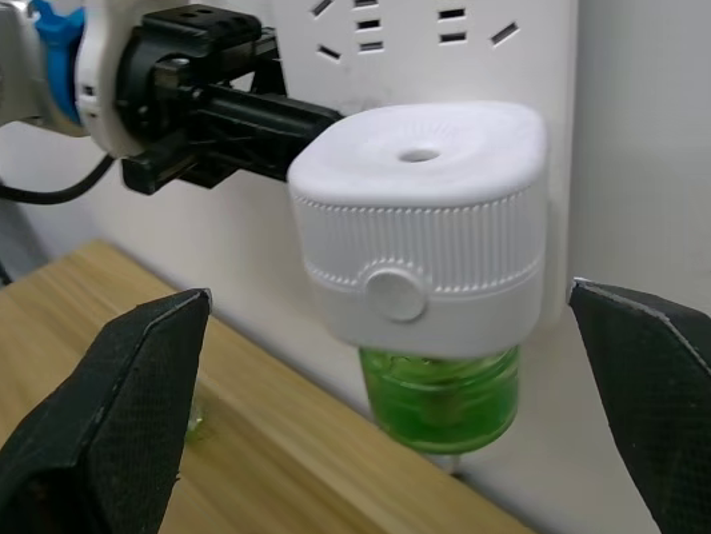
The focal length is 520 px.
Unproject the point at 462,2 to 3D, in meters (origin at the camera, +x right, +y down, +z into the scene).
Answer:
(0.028, -0.070, 0.135)

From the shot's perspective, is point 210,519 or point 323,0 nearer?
point 323,0

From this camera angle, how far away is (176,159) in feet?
0.563

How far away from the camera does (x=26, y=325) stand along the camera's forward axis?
484mm

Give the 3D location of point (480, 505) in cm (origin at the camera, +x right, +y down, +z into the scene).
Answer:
(7.8, 14.9, 33.1)

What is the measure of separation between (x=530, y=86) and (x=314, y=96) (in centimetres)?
6.8

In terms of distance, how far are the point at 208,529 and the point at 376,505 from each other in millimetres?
106

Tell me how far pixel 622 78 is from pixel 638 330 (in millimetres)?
110

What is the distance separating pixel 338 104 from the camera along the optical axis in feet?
0.547

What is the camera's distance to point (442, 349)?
0.114 m

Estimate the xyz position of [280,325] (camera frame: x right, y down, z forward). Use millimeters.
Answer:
(-58, 45, 410)

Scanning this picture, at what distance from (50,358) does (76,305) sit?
66mm

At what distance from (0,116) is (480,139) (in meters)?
0.184

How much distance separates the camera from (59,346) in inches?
18.05

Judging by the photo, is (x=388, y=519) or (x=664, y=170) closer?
(x=664, y=170)

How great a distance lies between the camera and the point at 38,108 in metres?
0.204

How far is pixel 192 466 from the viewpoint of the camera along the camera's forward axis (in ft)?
1.183

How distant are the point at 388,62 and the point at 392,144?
1.72 inches

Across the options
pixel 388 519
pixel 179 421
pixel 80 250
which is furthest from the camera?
pixel 80 250

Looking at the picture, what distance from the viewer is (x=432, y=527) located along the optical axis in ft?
1.060

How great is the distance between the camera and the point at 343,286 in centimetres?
11.4

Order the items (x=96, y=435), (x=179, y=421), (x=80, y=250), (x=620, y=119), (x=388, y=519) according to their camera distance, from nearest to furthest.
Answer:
(x=96, y=435) → (x=179, y=421) → (x=620, y=119) → (x=388, y=519) → (x=80, y=250)

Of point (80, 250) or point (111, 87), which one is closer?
point (111, 87)
